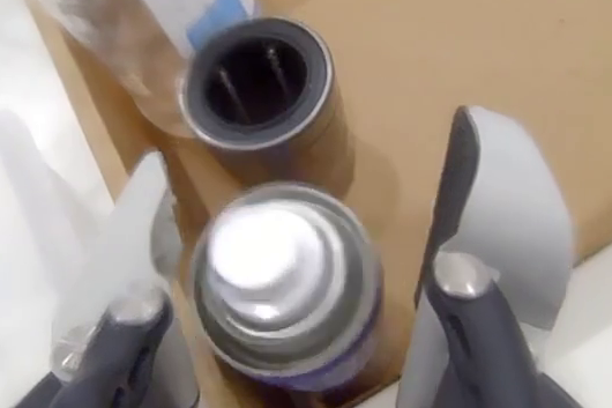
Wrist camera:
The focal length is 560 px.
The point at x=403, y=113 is 0 mm above the work surface.
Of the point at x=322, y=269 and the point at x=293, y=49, the point at x=293, y=49 is lower.
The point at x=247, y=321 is 108 mm above the work surface.
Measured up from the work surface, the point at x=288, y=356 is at 101 mm.
